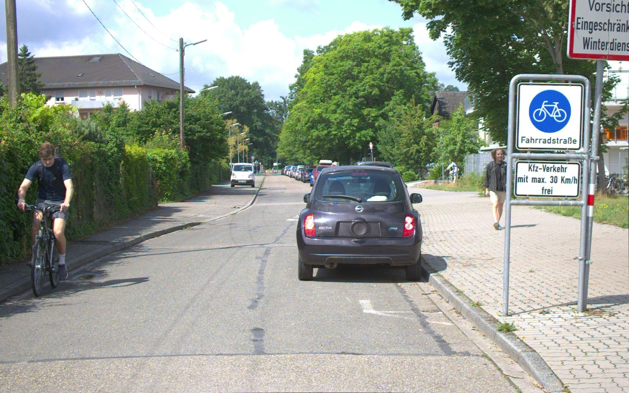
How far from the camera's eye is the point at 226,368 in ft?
27.1

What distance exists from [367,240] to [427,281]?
1.09 m

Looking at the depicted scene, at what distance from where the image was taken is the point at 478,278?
1381cm

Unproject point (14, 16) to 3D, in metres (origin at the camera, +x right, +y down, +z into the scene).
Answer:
(-4.78, -2.81, 18.01)

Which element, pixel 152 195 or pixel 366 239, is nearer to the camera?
pixel 366 239

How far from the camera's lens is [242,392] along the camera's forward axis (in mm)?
7303

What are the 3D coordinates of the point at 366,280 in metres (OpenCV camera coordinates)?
(0.71, 1.15, 14.81)

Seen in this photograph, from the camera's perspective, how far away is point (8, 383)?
7.81 metres

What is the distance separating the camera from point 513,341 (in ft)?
29.6

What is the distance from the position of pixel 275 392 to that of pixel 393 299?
5.35 m

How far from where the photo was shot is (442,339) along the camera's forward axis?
9.57 metres

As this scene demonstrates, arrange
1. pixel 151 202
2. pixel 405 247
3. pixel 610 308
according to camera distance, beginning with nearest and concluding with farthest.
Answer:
pixel 610 308 < pixel 405 247 < pixel 151 202

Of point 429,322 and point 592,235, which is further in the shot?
point 592,235

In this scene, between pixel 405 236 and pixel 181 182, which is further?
pixel 181 182

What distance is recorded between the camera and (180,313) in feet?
37.8

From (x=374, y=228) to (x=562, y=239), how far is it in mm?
6526

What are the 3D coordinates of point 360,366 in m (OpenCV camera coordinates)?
(0.35, 1.26, 8.16)

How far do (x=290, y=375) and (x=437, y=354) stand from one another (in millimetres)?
1461

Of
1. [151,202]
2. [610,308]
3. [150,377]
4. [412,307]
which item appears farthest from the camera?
[151,202]

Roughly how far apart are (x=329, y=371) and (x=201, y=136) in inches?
2010

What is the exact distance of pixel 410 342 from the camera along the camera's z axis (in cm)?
940

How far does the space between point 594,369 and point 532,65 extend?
113ft

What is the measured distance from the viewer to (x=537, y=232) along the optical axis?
21893 millimetres
